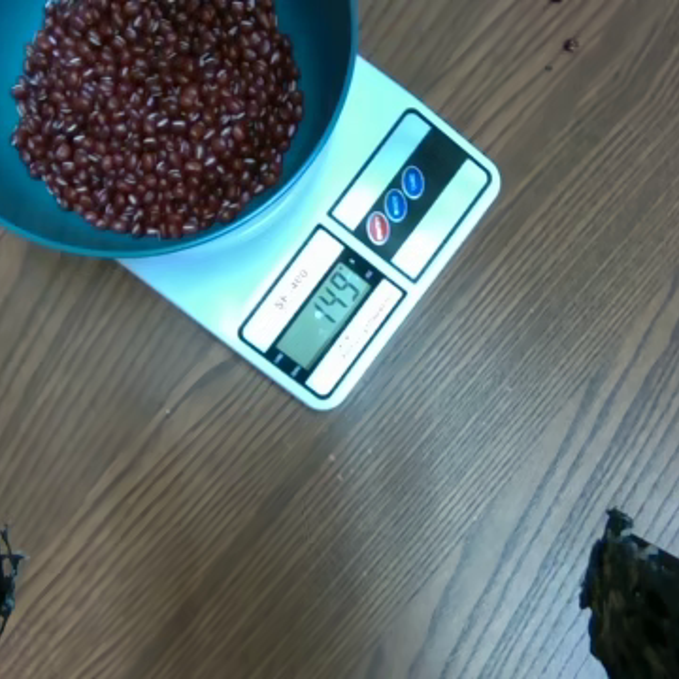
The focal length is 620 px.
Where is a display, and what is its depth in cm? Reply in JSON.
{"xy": [342, 293], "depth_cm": 30.1}
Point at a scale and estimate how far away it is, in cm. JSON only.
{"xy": [304, 289], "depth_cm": 29.9}
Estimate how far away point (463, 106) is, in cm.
32.2
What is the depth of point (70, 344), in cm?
31.6
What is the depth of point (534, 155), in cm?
32.2
